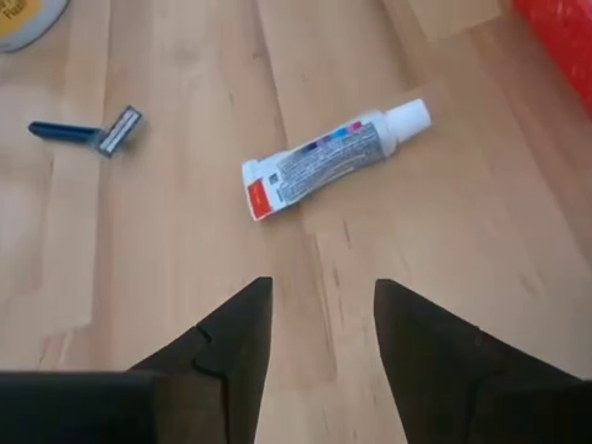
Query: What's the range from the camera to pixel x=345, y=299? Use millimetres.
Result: About 187 mm.
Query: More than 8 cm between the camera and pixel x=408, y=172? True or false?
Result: True.
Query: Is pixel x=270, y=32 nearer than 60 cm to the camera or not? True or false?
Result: True.
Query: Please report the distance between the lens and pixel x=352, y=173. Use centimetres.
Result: About 21.2 cm.
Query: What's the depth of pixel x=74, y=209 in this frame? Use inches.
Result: About 10.9 in.
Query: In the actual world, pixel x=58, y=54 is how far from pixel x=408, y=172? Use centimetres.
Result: About 34.6 cm.
